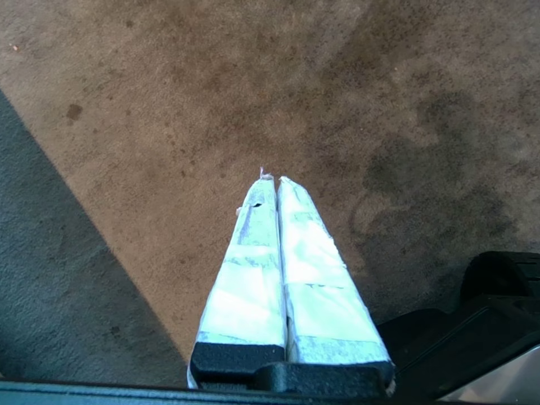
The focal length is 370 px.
Range to the spot at <289, 19>? -> 46.6cm
Where along the depth axis is the spot at <451, 198>, counting from the camera? -> 52.3cm
Where along the depth axis is the spot at <419, 113>, counting from the camera? -> 49.8cm
How far does the spot at <61, 190> sit from the spot at <100, 80>? -> 16.4cm
Is the camera more than 30cm away from the spot at <234, 152>? -> yes
From the camera, how far is the spot at <61, 190>? -> 49.3cm
